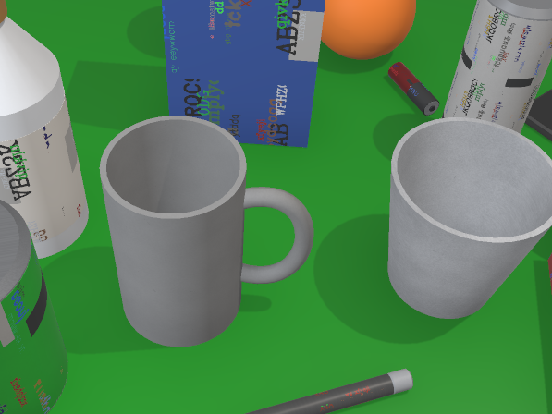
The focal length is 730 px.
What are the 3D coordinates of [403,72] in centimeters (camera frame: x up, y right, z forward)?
(10.3, 9.8, 55.5)

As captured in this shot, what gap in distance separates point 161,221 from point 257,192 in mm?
54

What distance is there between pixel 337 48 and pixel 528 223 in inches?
8.85

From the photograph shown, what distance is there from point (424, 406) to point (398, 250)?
0.277 ft

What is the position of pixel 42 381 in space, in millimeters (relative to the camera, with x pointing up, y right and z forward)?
(-83, -112, 348)

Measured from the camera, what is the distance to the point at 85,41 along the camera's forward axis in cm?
58.1

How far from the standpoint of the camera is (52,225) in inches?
16.61

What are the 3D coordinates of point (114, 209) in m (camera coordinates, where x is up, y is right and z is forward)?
(-0.001, -0.074, 0.333)

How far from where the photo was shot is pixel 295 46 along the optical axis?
0.450 m

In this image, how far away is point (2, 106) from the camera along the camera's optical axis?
1.155 feet

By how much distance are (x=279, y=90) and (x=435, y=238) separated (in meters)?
0.165

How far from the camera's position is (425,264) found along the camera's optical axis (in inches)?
15.18

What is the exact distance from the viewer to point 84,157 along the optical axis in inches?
19.47

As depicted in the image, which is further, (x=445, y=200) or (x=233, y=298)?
(x=445, y=200)

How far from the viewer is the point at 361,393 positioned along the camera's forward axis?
378 mm

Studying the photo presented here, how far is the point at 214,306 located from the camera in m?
0.383

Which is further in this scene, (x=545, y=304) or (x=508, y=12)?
(x=545, y=304)

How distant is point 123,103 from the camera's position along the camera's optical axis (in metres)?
0.533

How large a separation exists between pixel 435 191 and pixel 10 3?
39.5 cm

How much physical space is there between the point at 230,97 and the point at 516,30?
0.599ft
